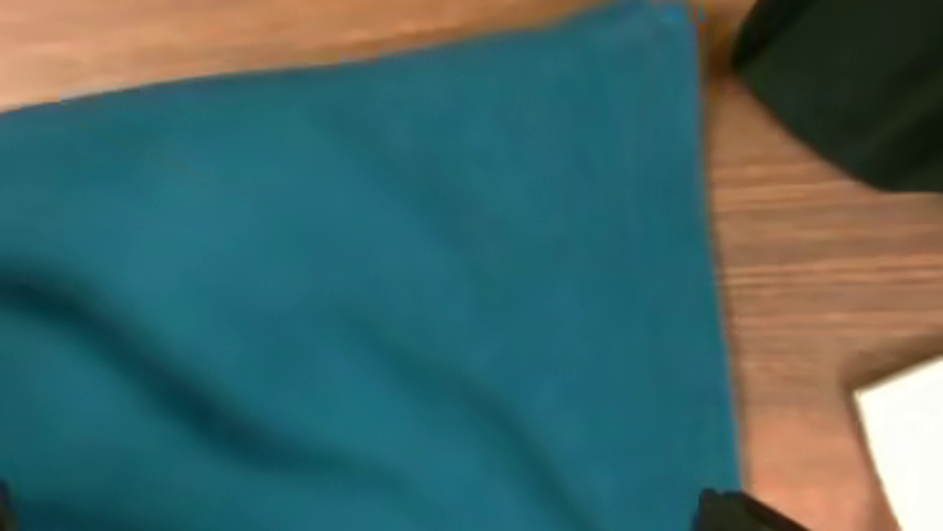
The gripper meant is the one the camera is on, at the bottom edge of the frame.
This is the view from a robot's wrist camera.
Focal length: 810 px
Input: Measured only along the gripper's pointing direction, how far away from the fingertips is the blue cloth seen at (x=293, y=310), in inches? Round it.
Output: 6
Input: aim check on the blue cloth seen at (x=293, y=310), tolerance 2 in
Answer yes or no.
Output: No
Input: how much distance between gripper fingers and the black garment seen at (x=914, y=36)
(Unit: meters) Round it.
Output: 0.20
